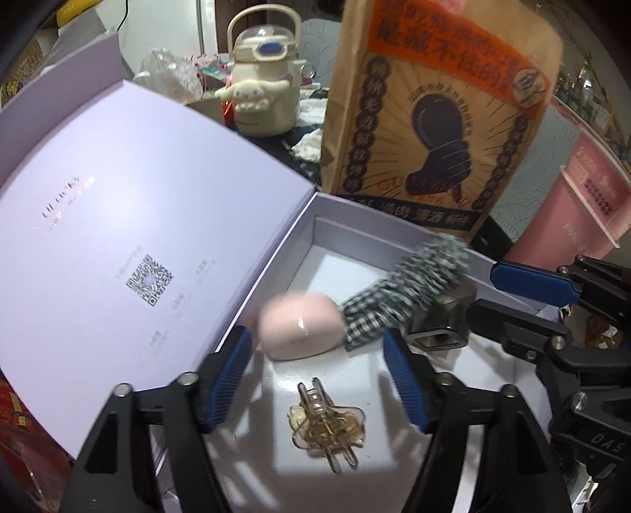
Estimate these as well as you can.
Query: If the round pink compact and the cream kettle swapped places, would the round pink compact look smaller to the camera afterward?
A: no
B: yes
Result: B
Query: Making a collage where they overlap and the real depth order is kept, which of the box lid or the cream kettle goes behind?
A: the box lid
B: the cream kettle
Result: B
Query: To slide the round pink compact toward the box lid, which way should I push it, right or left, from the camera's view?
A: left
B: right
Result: A
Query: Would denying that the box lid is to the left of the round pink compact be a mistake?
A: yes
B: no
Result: A
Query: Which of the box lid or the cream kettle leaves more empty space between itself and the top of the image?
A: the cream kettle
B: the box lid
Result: B
